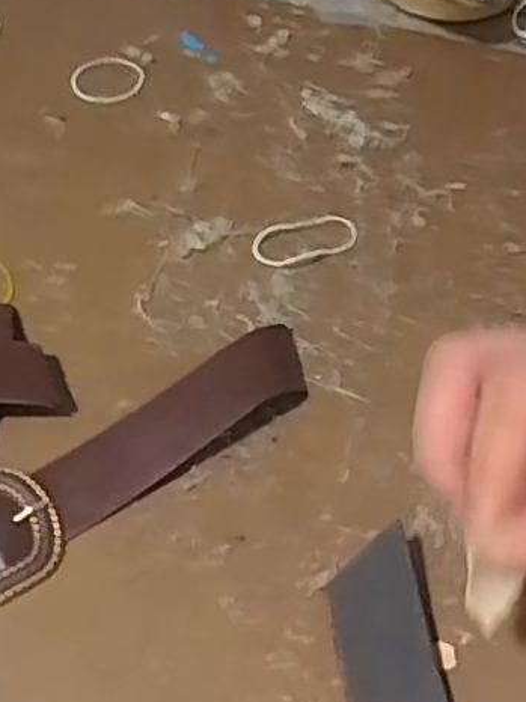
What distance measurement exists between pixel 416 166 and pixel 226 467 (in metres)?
0.195

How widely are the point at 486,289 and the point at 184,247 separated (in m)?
0.138

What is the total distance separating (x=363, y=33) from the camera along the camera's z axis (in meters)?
0.499

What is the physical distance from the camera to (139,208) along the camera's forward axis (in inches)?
15.88

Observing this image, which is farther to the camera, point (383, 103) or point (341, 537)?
point (383, 103)

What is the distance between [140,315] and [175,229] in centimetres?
5.3

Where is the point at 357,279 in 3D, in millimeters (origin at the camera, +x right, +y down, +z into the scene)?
(43, -32, 383)

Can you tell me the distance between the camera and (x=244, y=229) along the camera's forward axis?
0.397 meters

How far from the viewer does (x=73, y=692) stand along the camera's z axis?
0.273 m

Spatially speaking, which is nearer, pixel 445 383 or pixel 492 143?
pixel 445 383

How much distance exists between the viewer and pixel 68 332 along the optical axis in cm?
36.1

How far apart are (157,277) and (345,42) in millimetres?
213

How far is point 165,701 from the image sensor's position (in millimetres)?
272

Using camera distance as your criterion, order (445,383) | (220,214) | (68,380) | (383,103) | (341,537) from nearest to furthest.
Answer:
(445,383), (341,537), (68,380), (220,214), (383,103)

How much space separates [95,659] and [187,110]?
0.286m

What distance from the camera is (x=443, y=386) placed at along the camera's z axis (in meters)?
0.238

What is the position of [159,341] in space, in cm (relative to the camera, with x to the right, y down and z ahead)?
(-4.3, -0.4, 35.7)

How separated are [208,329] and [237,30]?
22.5 centimetres

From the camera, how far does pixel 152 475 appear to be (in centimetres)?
31.9

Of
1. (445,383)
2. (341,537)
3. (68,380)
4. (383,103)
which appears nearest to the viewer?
(445,383)

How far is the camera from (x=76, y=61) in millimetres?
471

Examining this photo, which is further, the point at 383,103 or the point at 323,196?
the point at 383,103

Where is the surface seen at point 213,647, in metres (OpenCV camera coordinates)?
(-0.016, 0.096, 0.283)
